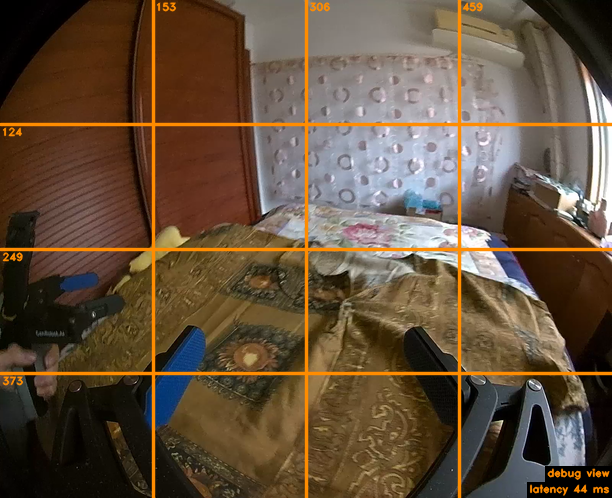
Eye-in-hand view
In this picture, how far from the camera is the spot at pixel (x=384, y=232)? 1197mm
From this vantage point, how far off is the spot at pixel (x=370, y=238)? 1134mm
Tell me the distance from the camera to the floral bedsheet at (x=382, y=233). 1180mm
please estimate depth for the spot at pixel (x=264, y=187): 2293mm
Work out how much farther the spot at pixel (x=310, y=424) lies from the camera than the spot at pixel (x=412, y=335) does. 61mm
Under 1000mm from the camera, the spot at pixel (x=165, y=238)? Yes
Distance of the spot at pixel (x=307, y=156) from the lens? 2001mm
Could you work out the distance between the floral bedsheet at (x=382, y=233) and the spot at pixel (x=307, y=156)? 1210mm
